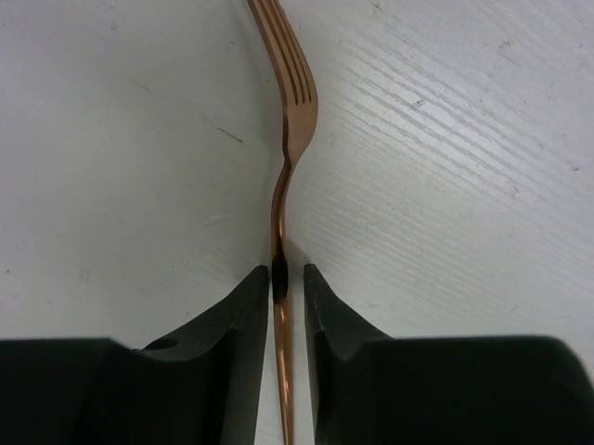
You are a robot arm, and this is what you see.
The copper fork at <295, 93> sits 12.3 cm from the camera.
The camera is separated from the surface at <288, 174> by 13.6 cm.
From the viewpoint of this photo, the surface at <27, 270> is 15.3 cm away.
